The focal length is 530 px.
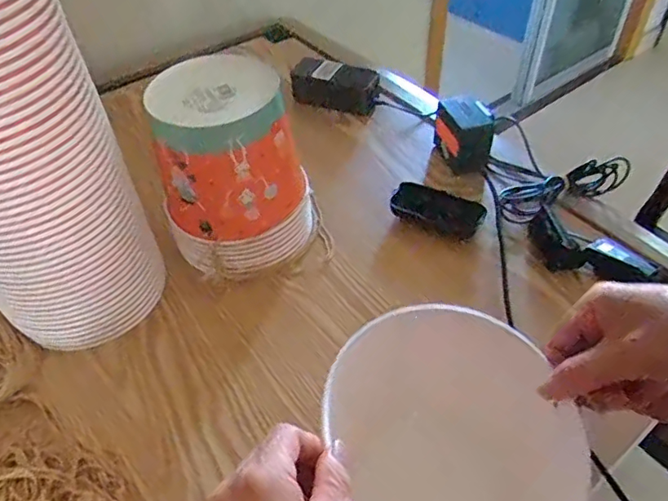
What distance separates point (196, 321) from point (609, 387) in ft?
1.282

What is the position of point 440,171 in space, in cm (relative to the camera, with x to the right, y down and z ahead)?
(14.0, -10.4, 69.8)

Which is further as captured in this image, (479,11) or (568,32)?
(479,11)

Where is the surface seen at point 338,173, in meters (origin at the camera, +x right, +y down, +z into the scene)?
(0.005, -0.105, 0.719)

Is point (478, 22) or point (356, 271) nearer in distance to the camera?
point (356, 271)

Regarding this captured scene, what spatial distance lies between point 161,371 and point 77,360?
0.295 ft

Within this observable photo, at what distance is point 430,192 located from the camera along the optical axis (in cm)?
64.1

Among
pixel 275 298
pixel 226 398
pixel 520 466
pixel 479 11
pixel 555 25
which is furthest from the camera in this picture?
pixel 479 11

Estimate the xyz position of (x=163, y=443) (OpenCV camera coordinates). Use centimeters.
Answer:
(-15.1, 17.0, 46.8)

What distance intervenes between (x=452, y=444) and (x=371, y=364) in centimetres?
9.6

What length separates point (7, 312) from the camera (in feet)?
1.692

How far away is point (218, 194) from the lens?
1.691ft

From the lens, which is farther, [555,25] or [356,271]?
[555,25]

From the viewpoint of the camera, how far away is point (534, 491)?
43.6 cm

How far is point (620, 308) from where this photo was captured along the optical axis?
317 millimetres

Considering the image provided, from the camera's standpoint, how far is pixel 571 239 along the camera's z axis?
0.583m

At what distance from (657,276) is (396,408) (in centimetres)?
29.2

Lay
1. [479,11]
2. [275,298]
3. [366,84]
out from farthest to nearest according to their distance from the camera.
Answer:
[479,11] → [366,84] → [275,298]

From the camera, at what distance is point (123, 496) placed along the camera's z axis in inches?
17.09

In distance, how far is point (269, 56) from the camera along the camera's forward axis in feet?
3.016

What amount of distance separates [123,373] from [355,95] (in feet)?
1.672

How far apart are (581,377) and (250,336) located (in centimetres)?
32.6

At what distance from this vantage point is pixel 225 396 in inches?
19.57
